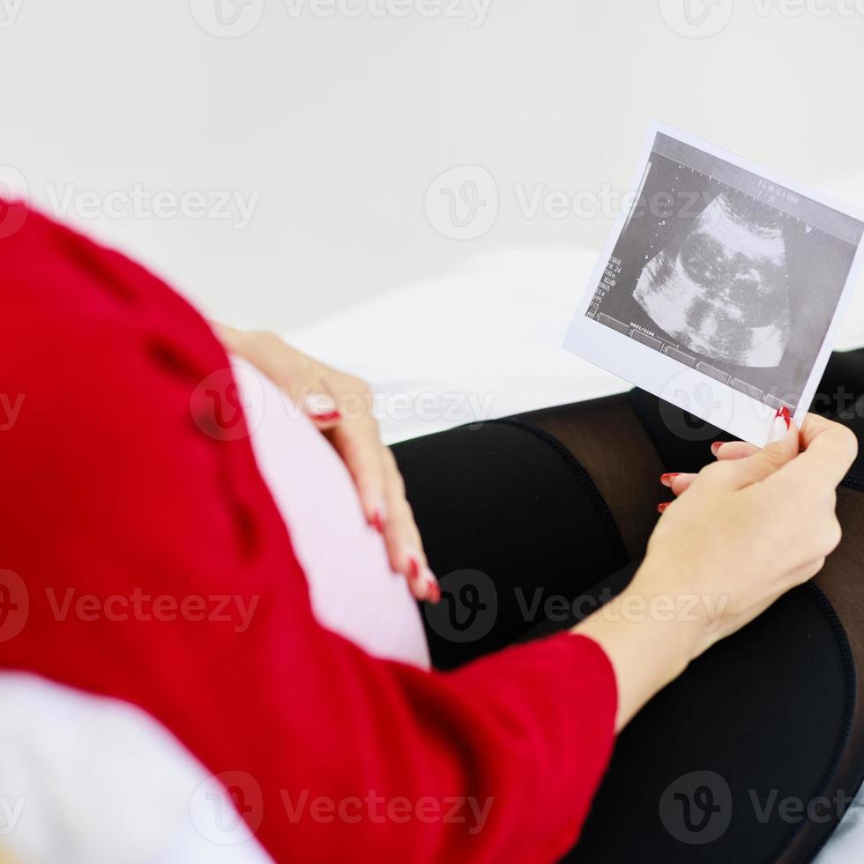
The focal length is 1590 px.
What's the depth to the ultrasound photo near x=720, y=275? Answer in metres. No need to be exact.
It's 0.64 m away.
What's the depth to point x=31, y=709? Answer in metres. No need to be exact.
It's 0.40 m away.
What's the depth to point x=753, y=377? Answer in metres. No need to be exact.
It's 0.64 m away.
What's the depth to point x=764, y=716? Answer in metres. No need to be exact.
It's 0.55 m away.
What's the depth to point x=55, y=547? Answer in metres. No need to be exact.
It's 0.40 m away.
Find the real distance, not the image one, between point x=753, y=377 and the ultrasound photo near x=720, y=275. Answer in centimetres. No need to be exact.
Straight line: 4 cm.
